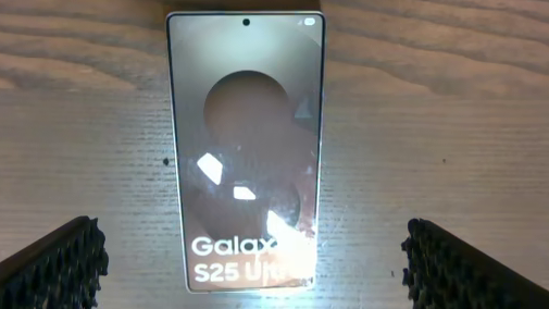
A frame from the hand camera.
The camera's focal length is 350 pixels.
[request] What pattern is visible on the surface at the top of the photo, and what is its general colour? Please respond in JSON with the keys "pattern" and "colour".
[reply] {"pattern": "wood grain", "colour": "brown"}
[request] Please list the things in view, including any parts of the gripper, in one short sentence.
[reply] A phone-like device lies on a wooden surface, with two black ridged gripper fingers at the lower edges.
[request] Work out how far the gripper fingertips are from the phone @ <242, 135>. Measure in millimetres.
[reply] approx. 95 mm
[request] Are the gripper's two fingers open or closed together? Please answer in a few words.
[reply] Open, spread apart.
